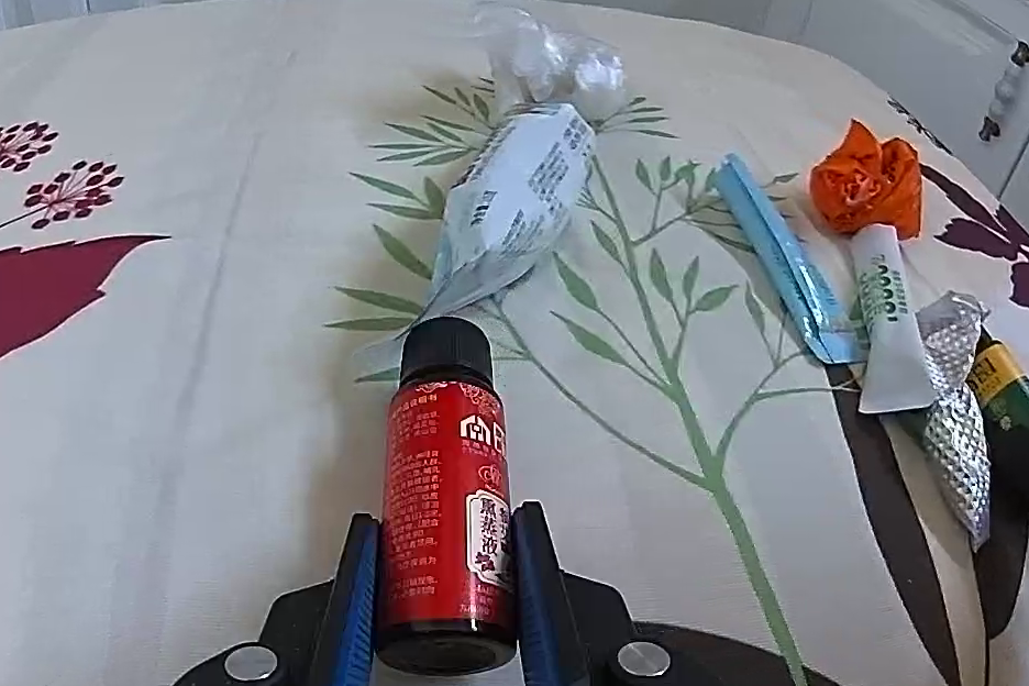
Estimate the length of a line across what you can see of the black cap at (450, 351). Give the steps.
Real size ≈ 1.8 cm
Opposite edges: (404, 351), (489, 352)
Size in pixels = √((489 - 404)² + (352 - 351)²) = 85 px
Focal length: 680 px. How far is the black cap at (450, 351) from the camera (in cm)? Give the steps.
Depth = focal length · real size / size in pixels = 680 · 1.8 / 85 = 14.4 cm
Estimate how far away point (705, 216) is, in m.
0.224
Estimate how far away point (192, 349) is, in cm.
16.5
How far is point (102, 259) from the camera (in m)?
0.187
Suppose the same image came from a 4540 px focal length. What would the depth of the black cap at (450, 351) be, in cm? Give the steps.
Depth = focal length · real size / size in pixels = 4540 · 1.8 / 85 = 96.1 cm
